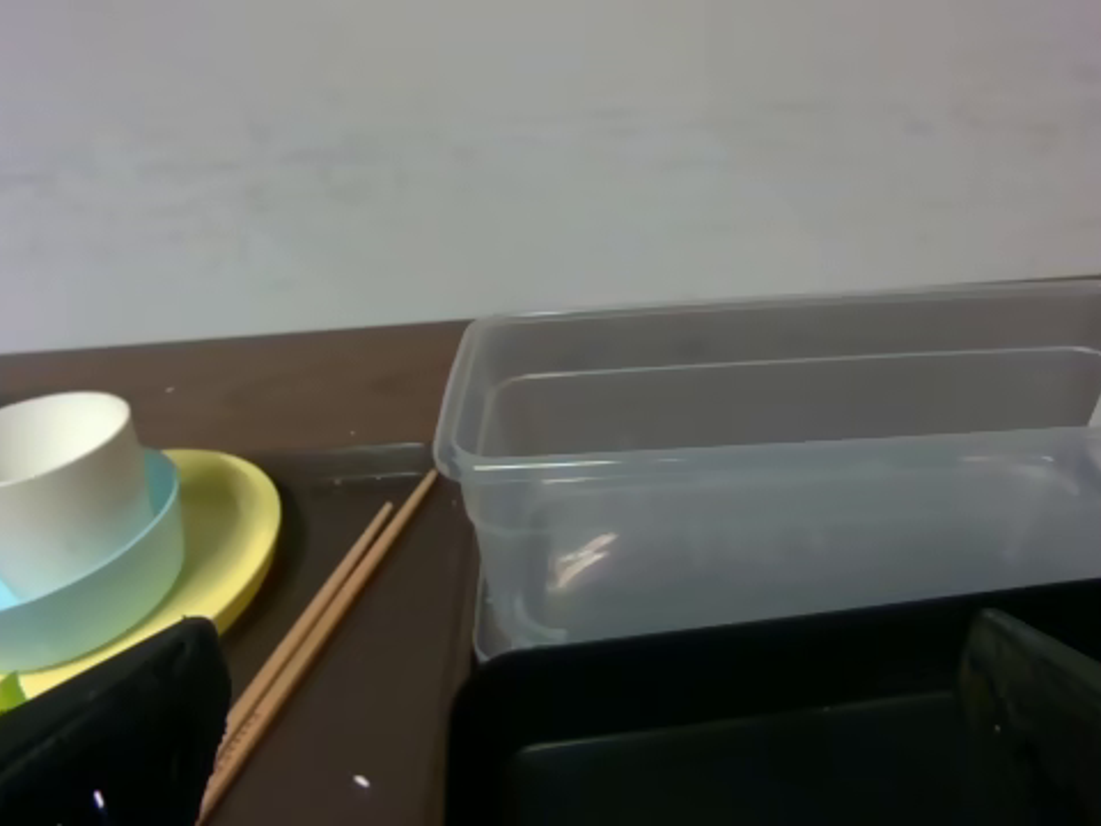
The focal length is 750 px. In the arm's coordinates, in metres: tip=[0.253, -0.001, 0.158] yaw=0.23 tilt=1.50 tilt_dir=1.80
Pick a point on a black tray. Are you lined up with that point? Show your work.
Black tray: pixel (781, 721)
Going straight down, the gripper lands: below the image
Gap right in the image ≈ 0.058 m
Gap up in the image ≈ 0.114 m
Image right, in the arm's axes = (cos(yaw), sin(yaw)) = (cos(0.23), sin(0.23)) = (0.974, 0.228)
Image up, in the arm's axes = (-sin(yaw), cos(yaw)) = (-0.228, 0.974)
Move = gap right * image right + gap up * image up = 0.058 * (0.974, 0.228) + 0.114 * (-0.228, 0.974) = (0.030, 0.124) m
Goal = tip + move = (0.253, -0.001) + (0.030, 0.124) = (0.283, 0.123) m
Distance to move = sqrt(0.030^2 + 0.124^2) = 0.128 m
Lined up (within 0.02 m)? 0.128 >= 0.02, so no
